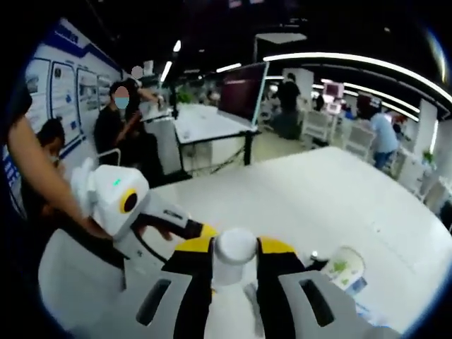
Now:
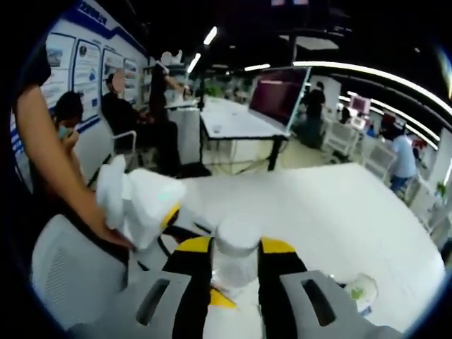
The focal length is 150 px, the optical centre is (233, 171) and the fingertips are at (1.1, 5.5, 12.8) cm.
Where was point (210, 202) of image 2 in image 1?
[190, 202]
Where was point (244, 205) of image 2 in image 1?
[221, 200]
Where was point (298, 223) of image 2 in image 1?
[275, 209]
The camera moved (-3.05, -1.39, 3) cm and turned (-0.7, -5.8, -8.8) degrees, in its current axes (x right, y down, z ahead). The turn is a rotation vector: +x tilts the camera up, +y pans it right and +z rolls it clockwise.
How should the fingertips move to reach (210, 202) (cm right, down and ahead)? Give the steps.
Same point in image 1: (190, 202)
Lens distortion: small
Without the rotation = (190, 202) rotated by (0.7, 5.8, 8.8) degrees = (202, 194)
Parallax in x = 202 − 210 = -8 px, too small to triangulate
Estimated depth ≈ 36.3 cm
Right of the camera = (x − centre x) × depth / focal length = (210 − 233) × 36.3 / 150 = -5.6 cm
Down from the camera = (y − centre y) × depth / focal length = (202 − 171) × 36.3 / 150 = 7.5 cm
From the fingertips = (right, down, depth) − fingertips = (-5.6, 7.5, 36.3) − (1.1, 5.5, 12.8) = (-6.7, 2.0, 23.5) cm
Is that point where the fingertips would close? no
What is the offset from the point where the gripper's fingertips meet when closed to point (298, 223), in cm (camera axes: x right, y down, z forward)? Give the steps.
Same point in image 1: (275, 209)
Lens distortion: too large to triangulate
Estimated depth ≈ 32.6 cm
Right of the camera ≈ 15.9 cm
Down from the camera ≈ 12.7 cm
From the fingertips = (right, down, depth) − fingertips = (15.9, 12.7, 32.6) − (1.1, 5.5, 12.8) = (14.8, 7.2, 19.8) cm
Is that point where the fingertips would close? no
